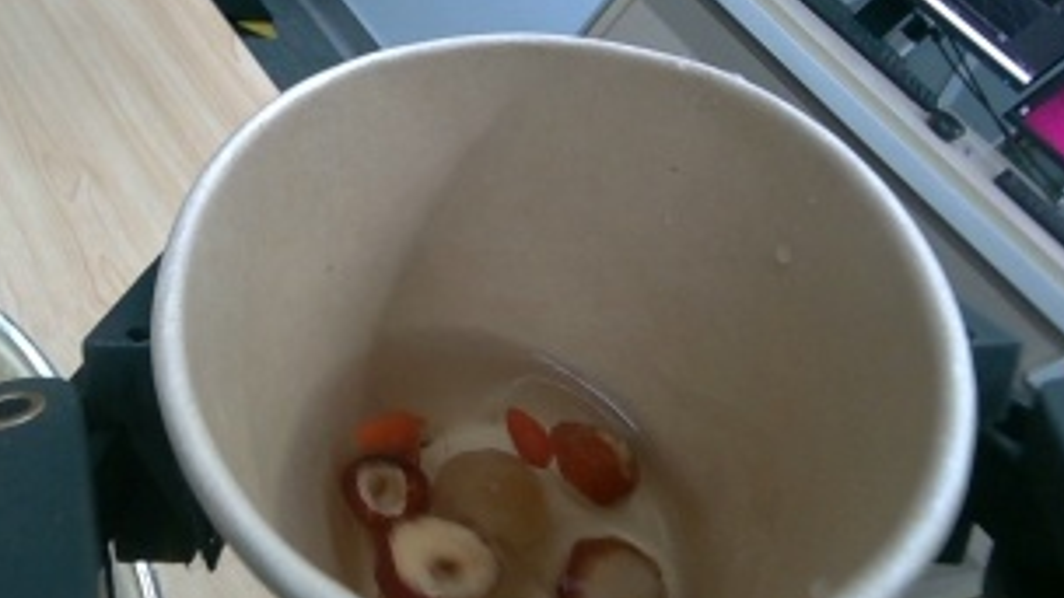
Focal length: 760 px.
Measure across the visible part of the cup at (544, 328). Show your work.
True size ≈ 7.3 cm
Edge pixels: (152, 328), (964, 328)
Size in the image = 964 − 152 = 812 px
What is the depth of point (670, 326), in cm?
11.2
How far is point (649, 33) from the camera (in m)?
1.46
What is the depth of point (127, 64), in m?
0.49
